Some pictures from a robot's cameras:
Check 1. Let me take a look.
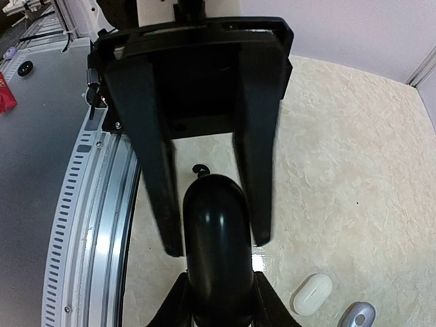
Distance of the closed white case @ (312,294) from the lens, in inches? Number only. 10.4
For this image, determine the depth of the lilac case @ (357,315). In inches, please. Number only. 9.7
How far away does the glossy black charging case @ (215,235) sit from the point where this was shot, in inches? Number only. 2.9
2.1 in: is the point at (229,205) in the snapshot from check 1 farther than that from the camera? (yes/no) Yes.
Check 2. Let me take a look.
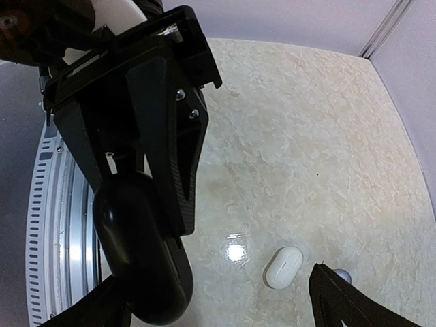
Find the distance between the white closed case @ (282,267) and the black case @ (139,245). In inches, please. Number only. 10.7
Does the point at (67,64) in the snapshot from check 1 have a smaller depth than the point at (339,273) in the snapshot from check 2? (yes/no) No.
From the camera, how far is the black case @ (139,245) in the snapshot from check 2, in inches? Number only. 3.0
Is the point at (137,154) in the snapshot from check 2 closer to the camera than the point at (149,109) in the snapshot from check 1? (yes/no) No.
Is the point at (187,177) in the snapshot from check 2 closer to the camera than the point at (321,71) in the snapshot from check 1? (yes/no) Yes.
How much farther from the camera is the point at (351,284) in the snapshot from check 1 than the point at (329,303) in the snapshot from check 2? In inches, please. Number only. 8.3
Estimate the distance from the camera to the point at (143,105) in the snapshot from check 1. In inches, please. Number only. 3.2
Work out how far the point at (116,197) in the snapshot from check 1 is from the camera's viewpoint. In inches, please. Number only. 12.9
